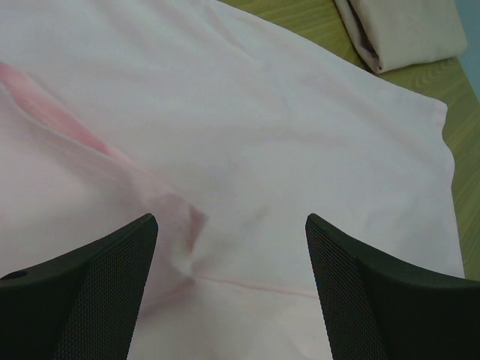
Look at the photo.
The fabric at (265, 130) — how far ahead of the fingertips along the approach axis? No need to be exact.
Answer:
Around 0.12 m.
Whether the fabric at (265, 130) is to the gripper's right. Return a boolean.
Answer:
True
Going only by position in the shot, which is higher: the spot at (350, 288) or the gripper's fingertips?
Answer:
The gripper's fingertips.
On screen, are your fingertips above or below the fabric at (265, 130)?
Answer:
Below.
